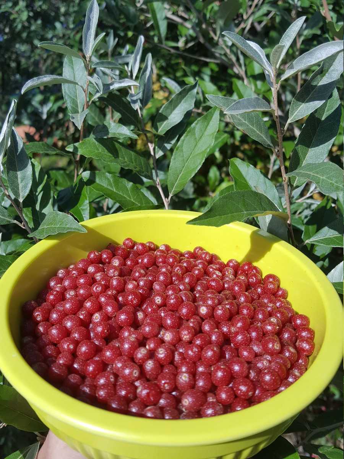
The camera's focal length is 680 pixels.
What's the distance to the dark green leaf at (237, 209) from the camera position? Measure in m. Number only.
0.420
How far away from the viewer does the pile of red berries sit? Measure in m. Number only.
0.418
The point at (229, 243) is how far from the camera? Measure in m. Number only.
0.493
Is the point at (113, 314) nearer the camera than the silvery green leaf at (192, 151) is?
Yes
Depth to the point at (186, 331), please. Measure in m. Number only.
0.417
